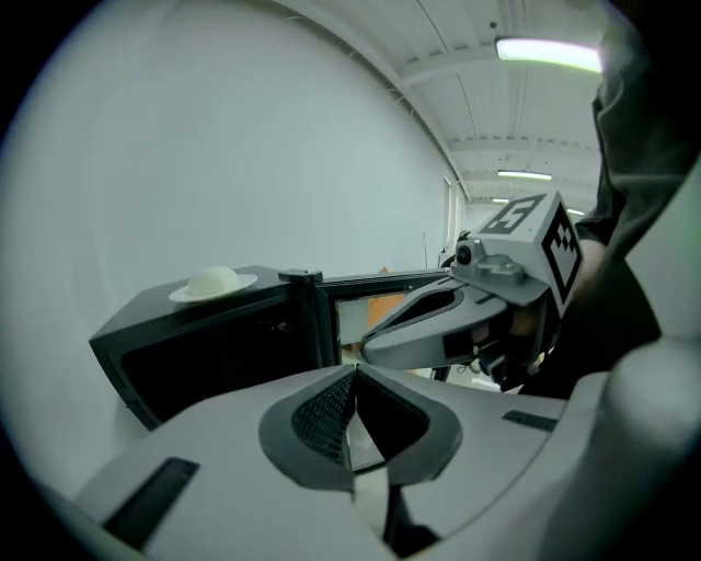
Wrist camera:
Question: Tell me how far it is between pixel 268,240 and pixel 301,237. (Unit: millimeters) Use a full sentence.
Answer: Pixel 301,237 lies at a distance from pixel 268,240 of about 189 mm.

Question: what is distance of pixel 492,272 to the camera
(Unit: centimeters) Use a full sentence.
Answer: In camera coordinates, pixel 492,272 has a depth of 10.7 cm.

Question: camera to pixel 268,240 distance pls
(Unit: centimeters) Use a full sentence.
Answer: In this image, the depth of pixel 268,240 is roughly 74.6 cm.

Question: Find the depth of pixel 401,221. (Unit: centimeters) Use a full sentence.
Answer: The distance from the camera to pixel 401,221 is 165.1 cm.

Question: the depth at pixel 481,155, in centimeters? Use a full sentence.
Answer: Pixel 481,155 is at a depth of 217.3 cm.

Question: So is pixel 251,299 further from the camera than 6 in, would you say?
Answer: yes

